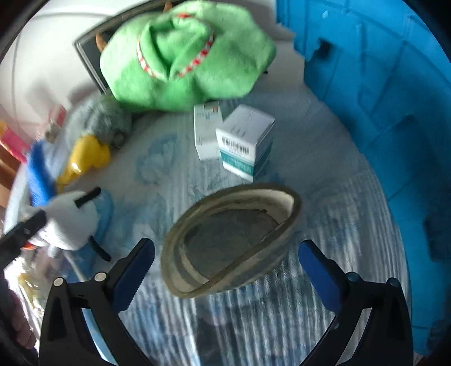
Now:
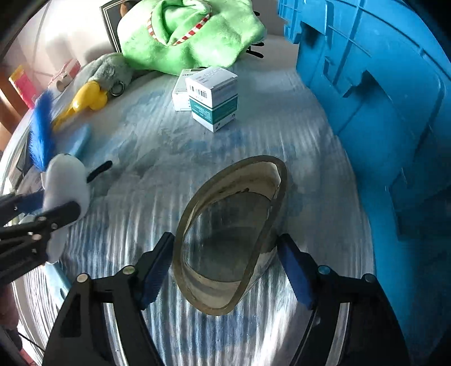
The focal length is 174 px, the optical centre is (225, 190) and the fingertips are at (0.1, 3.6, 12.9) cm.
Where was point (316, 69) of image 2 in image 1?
[331, 83]
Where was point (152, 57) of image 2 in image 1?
[152, 96]
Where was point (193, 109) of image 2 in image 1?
[227, 161]
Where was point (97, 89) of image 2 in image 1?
[96, 145]
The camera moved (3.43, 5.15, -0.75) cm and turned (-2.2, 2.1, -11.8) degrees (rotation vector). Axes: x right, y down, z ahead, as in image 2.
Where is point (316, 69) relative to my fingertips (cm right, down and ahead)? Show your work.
Same point in image 1: (331, 83)
Lens distortion: too large to triangulate
Depth ≈ 17.1 cm
Right of the camera ≈ 12.6 cm
Down from the camera ≈ -16.7 cm
Offset = (right, down, depth) - fingertips = (12.6, -16.7, 17.1) - (0.1, 3.6, 12.9) = (12.5, -20.3, 4.2) cm
If I closed now, would that point be between the fingertips? no
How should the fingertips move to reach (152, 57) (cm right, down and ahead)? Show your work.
Same point in image 1: (152, 96)
Lens distortion: too large to triangulate
Depth ≈ 17.7 cm
Right of the camera ≈ -10.4 cm
Down from the camera ≈ -19.1 cm
Offset = (right, down, depth) - fingertips = (-10.4, -19.1, 17.7) - (0.1, 3.6, 12.9) = (-10.5, -22.7, 4.8) cm
If I closed now, would that point be between the fingertips? no
